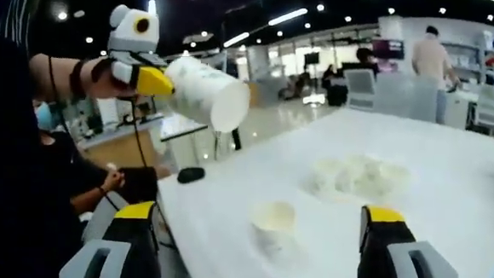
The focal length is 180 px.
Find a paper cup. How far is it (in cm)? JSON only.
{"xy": [209, 96], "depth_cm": 14.8}
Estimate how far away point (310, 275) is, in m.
0.209
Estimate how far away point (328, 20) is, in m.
4.822
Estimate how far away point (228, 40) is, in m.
5.654
